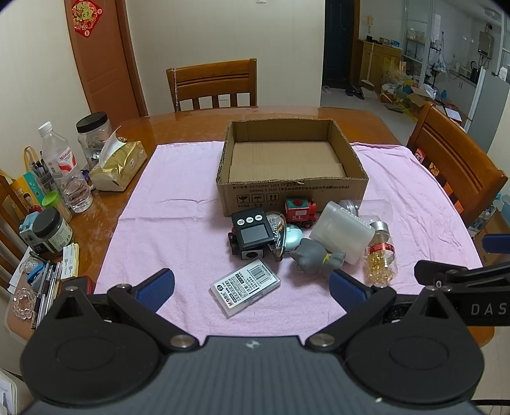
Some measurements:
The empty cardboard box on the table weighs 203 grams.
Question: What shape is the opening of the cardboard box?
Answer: The opening of the cardboard box is roughly rectangular.

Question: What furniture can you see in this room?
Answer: There is a wooden table with wooden chairs around it.

Question: teleop here, will the black timer at pixel column 253, row 231 fit between the pads at 4 inches open?
Answer: Yes.

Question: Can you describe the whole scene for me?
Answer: A wooden dining table is partly covered by a pink cloth, with an open cardboard box and a group of small objects in front of it. Bottles, jars and a tissue pack stand along the left side of the table. Black robot arms with blue parts reach in from the bottom of the view, and chairs and another room are behind the table.

Question: Looking at this picture, how long is the flat labelled case at pixel column 245, row 287? Give it in inches.
Answer: 3.5

Question: How far from the camera would you say the capsule bottle at pixel column 381, row 259 is? Give it in inches.
Answer: 12.1

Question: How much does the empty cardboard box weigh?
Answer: 203 grams

Question: what depth is the tissue pack at pixel column 120, row 166 at
Give it in inches.
Answer: 18.7

